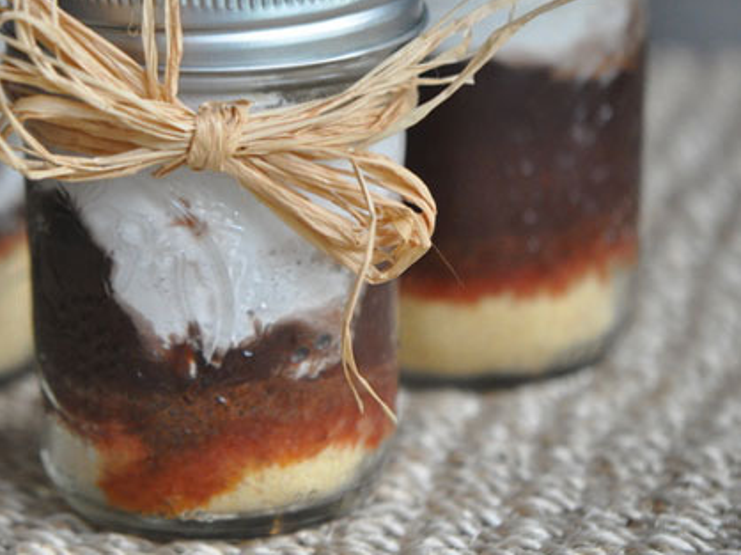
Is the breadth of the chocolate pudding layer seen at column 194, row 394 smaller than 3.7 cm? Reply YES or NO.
NO.
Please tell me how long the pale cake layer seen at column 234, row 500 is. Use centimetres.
5.7 cm.
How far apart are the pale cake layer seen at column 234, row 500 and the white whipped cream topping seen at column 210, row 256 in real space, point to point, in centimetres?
4.9 cm.
